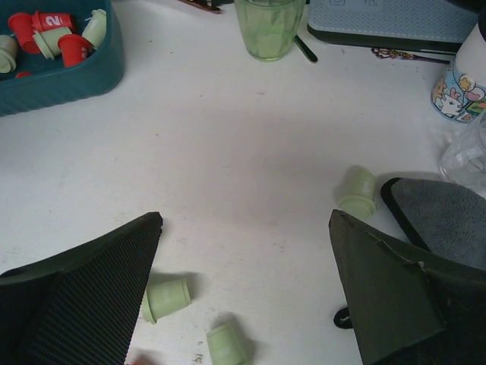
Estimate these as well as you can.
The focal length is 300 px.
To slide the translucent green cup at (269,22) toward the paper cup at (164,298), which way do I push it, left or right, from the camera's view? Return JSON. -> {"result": "left"}
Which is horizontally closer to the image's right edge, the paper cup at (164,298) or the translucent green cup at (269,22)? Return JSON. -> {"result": "the translucent green cup"}
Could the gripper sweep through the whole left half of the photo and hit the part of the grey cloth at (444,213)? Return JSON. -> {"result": "no"}
